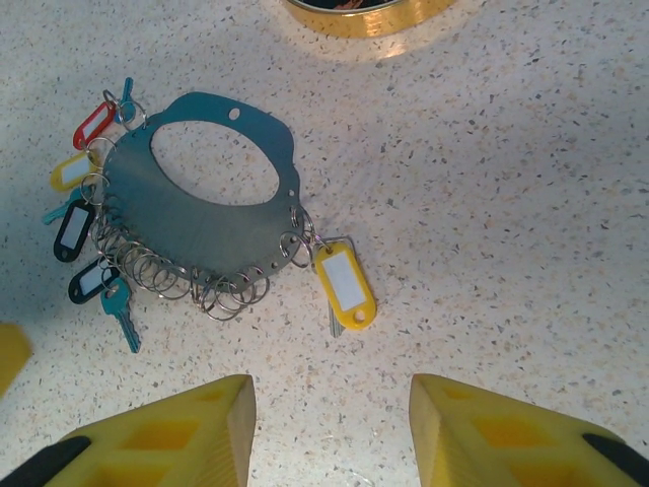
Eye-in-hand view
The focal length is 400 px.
Question: Sorting the black-tagged key at (79,215) and the red tag at (102,116) by pixel row counted from the top, smallest first, which ends up first in the list: the red tag at (102,116) or the black-tagged key at (79,215)?
Answer: the red tag

Question: For someone behind the camera facing the same way, is the red tag at (102,116) on their left-hand side?
Answer: yes

Question: Treating the image as a 2D array with row 0 at the bottom, is the black-tagged key at (79,215) in a higher-numbered row than the red tag at (102,116)?
Answer: no

Question: Turn the photo upside down with a half-turn. Is the red tag at (102,116) then to the left or right of the yellow tag at (341,276)?
Answer: right

Question: If the arm must stay on the far side of the yellow tag at (341,276) from the black-tagged key at (79,215), which side of the yellow tag at (341,276) should it be on, left or right?
Answer: right

